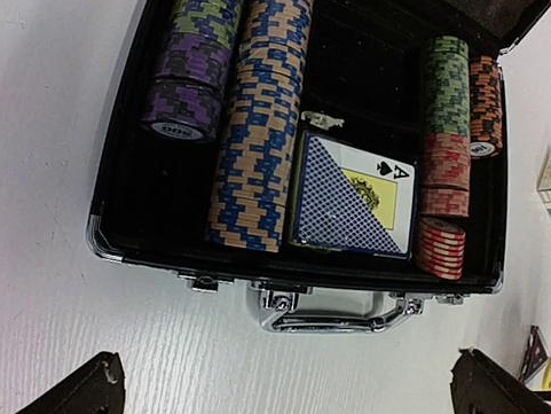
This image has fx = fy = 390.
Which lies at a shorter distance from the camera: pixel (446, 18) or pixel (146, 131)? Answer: pixel (146, 131)
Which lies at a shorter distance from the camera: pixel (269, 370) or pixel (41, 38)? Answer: pixel (41, 38)
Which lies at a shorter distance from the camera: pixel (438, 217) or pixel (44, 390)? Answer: pixel (44, 390)
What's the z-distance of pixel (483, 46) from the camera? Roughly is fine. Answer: about 28 cm
